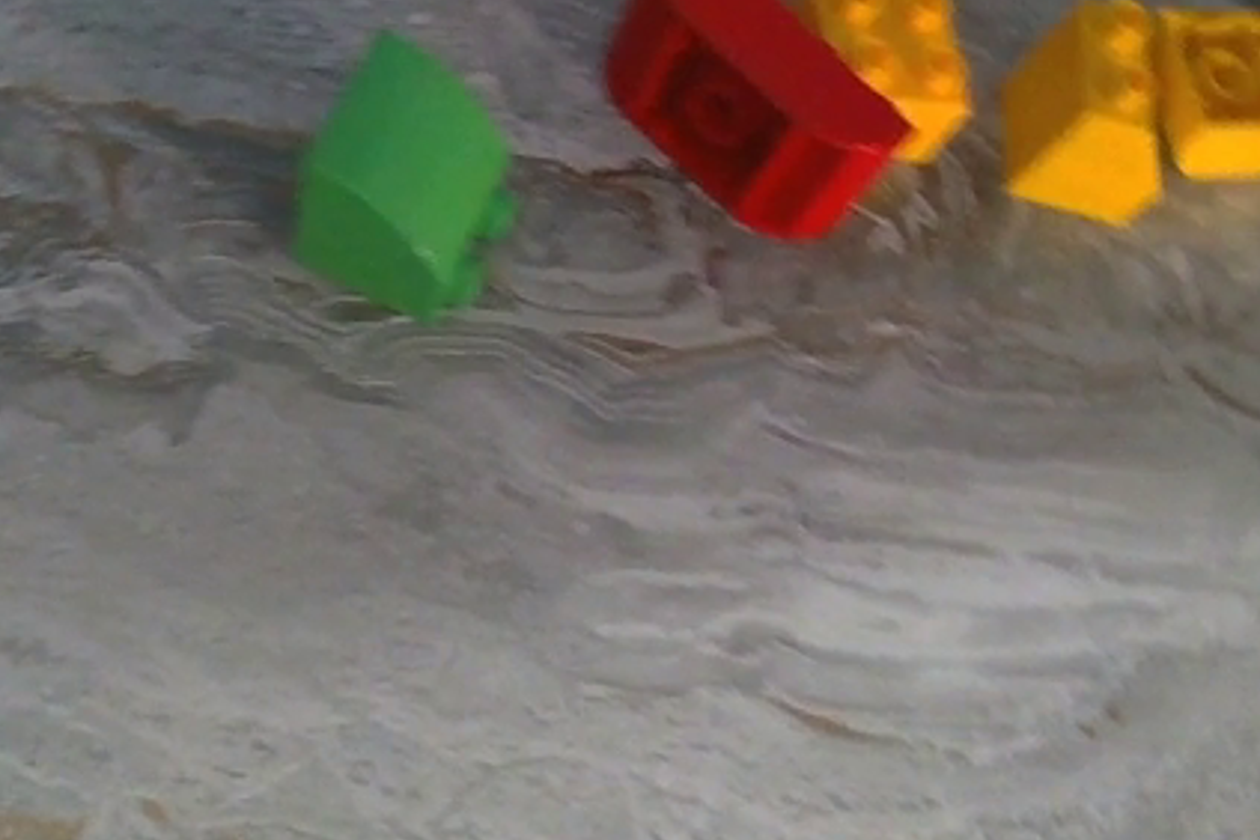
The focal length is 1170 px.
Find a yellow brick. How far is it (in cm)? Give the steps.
Position in the image: (1079, 96)
Edge pixels: (1074, 11), (1085, 216)
Size in the image = √((1085 - 1074)² + (216 - 11)²) = 205 px
True size ≈ 4.4 cm
Distance from the camera = focal length × true size / size in the image = 1170 × 4.4 / 205 = 25.1 cm
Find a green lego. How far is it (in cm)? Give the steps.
Position in the image: (403, 171)
Edge pixels: (358, 293), (462, 85)
Size in the image = √((462 - 358)² + (293 - 85)²) = 233 px
True size ≈ 4.1 cm
Distance from the camera = focal length × true size / size in the image = 1170 × 4.1 / 233 = 20.6 cm
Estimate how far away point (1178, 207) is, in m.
0.278
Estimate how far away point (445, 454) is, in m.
0.214
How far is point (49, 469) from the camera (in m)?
0.195
